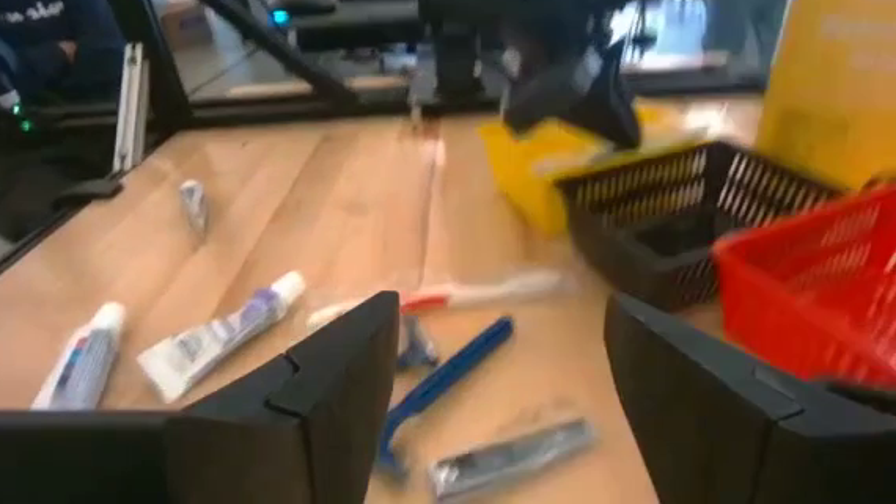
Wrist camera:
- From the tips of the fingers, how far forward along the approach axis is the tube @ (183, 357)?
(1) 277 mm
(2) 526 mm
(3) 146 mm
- 3
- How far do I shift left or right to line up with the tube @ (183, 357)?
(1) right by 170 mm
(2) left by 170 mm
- 2
